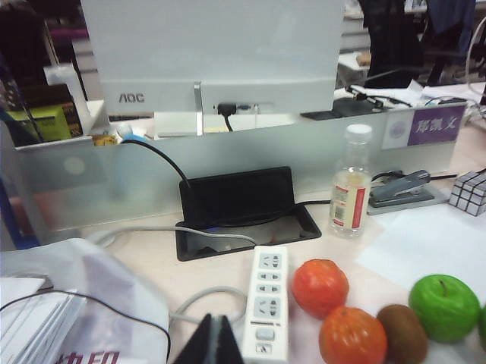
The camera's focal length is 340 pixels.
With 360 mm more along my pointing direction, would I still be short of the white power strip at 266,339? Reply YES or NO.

NO

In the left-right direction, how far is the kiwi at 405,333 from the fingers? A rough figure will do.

19 cm to the right

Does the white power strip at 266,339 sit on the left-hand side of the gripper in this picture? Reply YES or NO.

NO

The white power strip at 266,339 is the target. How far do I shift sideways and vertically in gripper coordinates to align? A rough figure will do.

3 cm to the right, then 29 cm down

